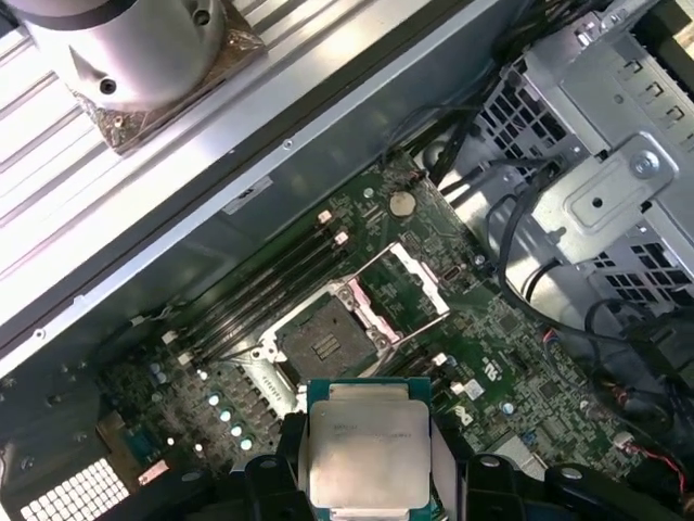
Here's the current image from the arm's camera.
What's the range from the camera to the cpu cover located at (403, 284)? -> Roughly 33.4 centimetres
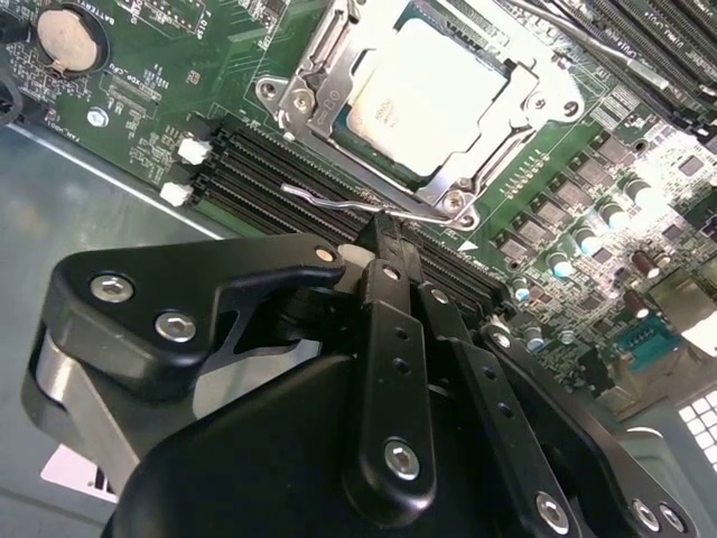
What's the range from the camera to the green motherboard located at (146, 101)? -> Roughly 16.7 centimetres
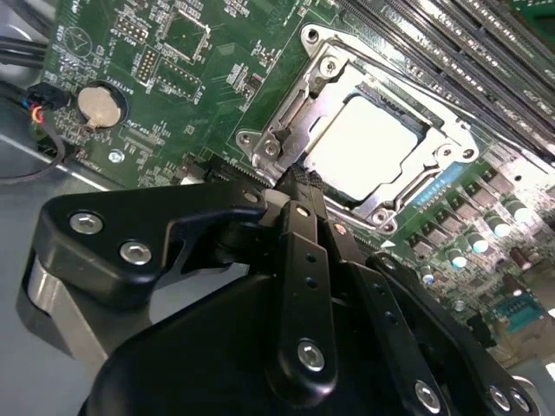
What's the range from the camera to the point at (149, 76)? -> Roughly 15.7 centimetres
